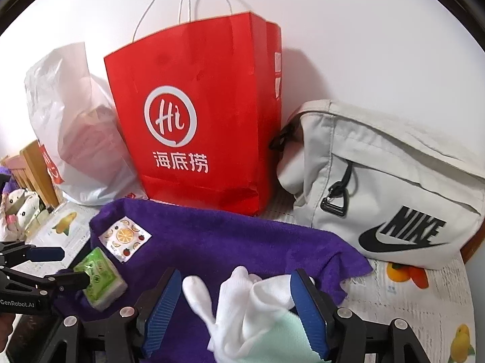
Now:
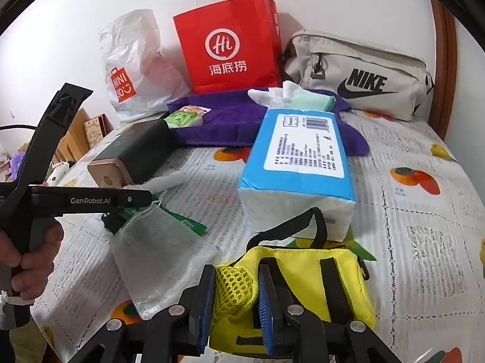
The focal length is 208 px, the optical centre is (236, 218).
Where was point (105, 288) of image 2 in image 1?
out of view
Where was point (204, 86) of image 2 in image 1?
[150, 177]
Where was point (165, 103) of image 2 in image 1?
[101, 198]
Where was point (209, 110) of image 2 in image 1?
[147, 237]
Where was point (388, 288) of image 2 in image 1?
out of view
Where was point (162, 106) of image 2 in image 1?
[97, 201]
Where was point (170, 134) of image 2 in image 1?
hidden
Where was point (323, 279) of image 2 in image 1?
out of view
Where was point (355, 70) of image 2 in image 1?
[403, 210]
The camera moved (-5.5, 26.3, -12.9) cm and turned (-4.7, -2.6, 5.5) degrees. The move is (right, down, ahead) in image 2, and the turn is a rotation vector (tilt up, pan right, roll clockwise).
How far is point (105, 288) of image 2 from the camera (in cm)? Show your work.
Match in image 1: out of view, so can't triangulate
Depth by eye ≈ 17.1 cm
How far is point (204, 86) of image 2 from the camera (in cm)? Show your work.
Match in image 1: (150, 177)
Lens distortion: too large to triangulate
Depth by eye ≈ 45.6 cm
